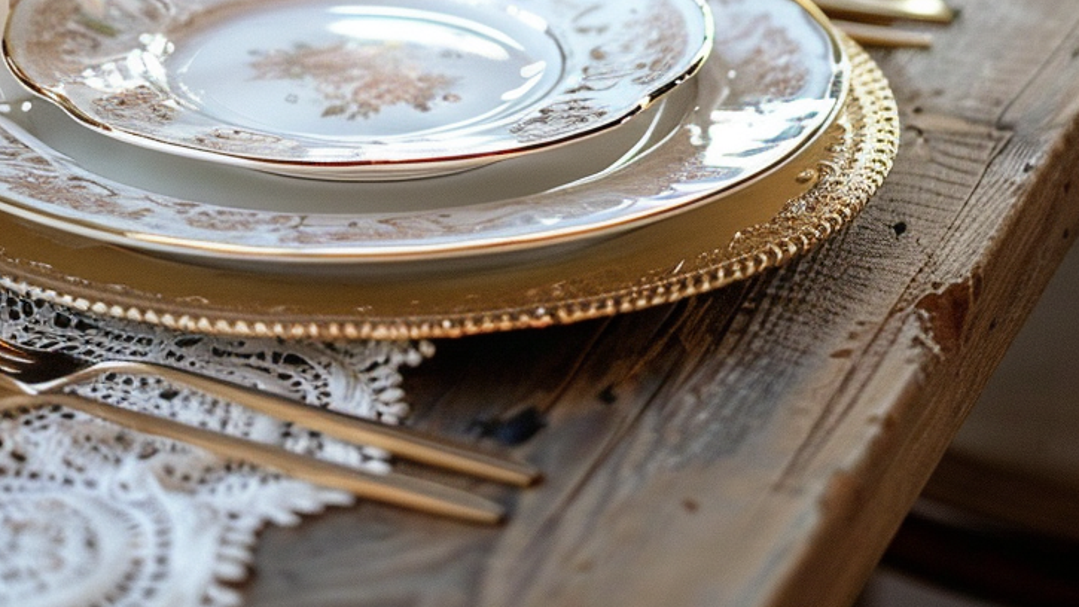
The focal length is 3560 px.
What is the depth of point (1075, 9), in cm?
119.7
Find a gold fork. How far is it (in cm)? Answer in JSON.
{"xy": [23, 394], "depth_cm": 95.3}
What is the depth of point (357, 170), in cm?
96.3
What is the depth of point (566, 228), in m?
0.951
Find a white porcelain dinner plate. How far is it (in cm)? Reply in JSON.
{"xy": [666, 179], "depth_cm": 99.0}
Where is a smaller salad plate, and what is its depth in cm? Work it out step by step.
Location: (375, 43)
Endpoints: (9, 49), (712, 43)
Apparent span = √((712 - 9)² + (49 - 43)²) = 703 px
Physical span ≈ 20.9 cm
Distance = focal length × physical span / apparent span = 3560 × 20.9 / 703 = 105.8 cm
